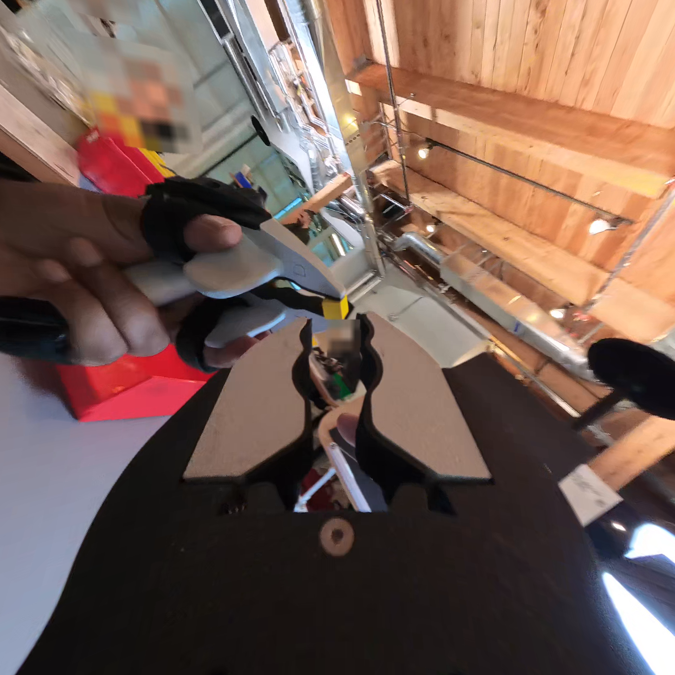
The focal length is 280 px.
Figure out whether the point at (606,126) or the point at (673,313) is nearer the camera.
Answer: The point at (606,126)
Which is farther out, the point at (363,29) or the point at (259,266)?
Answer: The point at (363,29)
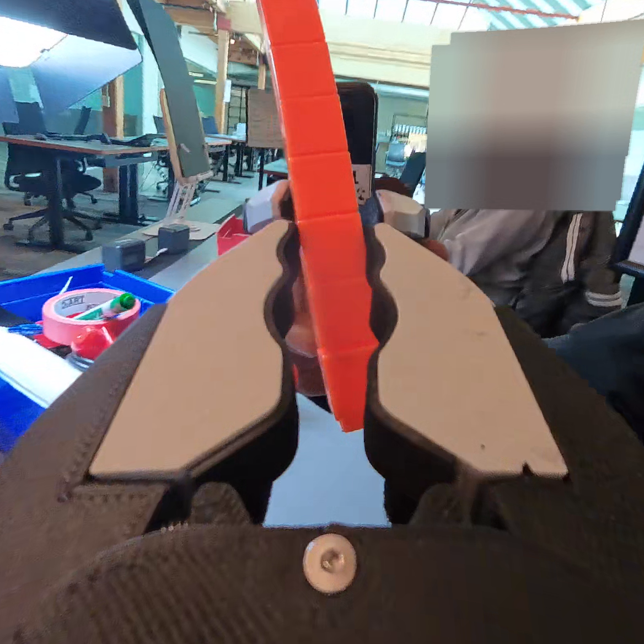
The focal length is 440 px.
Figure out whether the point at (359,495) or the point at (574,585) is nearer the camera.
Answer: The point at (574,585)
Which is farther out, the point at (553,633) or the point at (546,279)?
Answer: The point at (546,279)
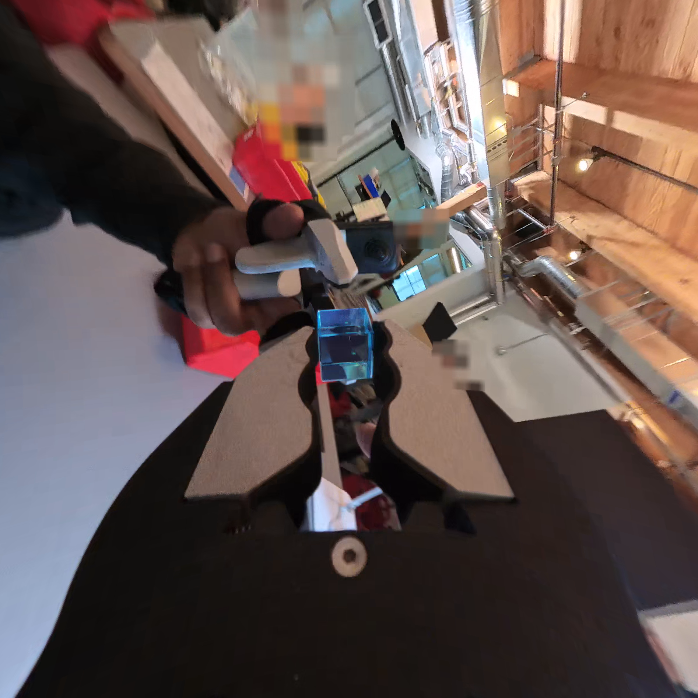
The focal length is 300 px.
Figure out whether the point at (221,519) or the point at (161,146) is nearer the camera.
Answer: The point at (221,519)
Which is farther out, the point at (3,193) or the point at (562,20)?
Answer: The point at (562,20)
